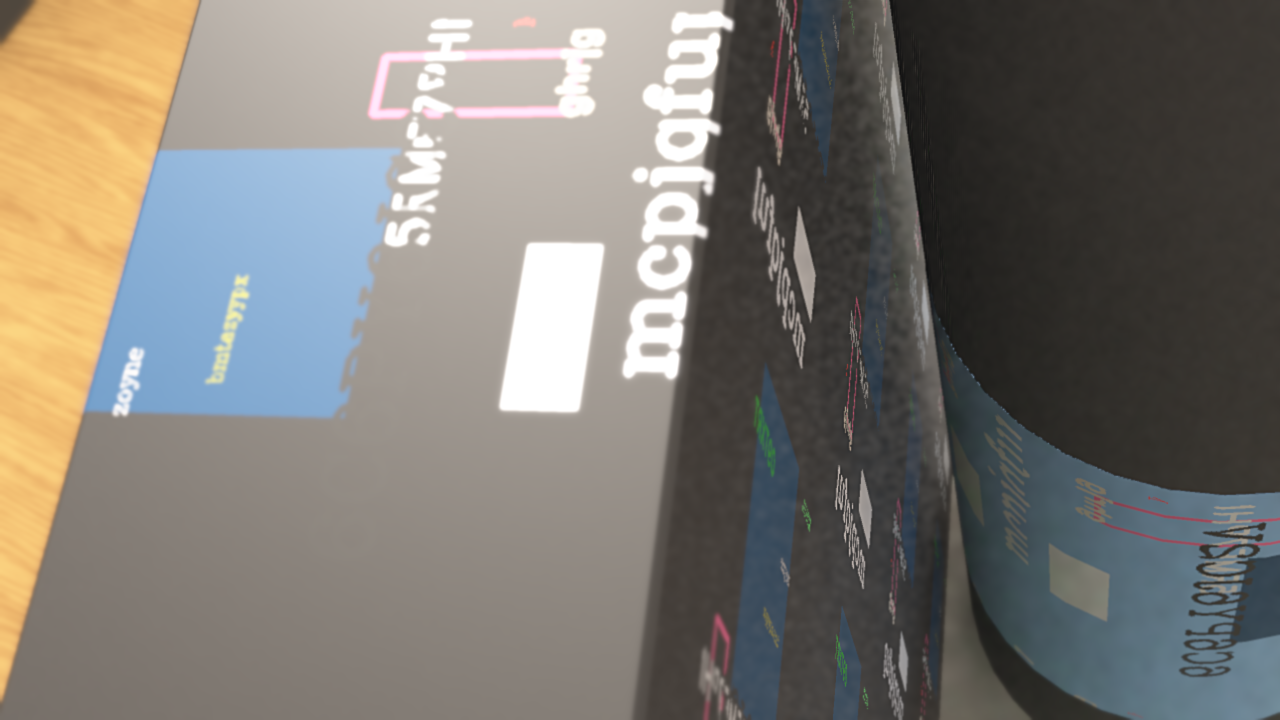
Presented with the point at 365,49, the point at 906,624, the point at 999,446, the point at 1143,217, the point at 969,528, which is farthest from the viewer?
the point at 969,528

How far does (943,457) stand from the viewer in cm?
40.6

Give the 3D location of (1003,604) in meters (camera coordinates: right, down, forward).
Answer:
(0.070, 0.047, 0.355)

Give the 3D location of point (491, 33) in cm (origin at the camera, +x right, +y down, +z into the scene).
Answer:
(-1.3, -2.9, 16.4)

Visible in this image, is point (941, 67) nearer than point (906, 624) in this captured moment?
Yes

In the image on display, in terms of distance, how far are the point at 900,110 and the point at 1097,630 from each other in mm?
99

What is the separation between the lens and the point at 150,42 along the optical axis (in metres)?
1.561

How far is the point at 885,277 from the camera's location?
284 millimetres

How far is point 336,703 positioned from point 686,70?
0.198 feet

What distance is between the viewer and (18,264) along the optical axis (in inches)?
58.28

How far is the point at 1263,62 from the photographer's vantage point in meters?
0.184

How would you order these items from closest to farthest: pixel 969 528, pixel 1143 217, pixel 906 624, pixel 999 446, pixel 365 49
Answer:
1. pixel 365 49
2. pixel 1143 217
3. pixel 999 446
4. pixel 906 624
5. pixel 969 528

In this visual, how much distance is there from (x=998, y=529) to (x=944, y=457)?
0.089 metres

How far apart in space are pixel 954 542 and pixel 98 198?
119.5 cm

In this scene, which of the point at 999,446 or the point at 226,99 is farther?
the point at 999,446

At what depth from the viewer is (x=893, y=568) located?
11.98 inches

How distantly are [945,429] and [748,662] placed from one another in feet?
0.801

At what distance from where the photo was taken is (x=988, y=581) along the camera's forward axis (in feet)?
1.171

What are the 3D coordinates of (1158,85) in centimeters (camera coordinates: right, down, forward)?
(5.3, -2.8, 19.0)

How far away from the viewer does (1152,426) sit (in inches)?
9.70

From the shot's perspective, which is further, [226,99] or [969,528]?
[969,528]

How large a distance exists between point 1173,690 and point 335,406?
0.234m

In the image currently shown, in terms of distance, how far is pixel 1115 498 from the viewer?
0.271 meters
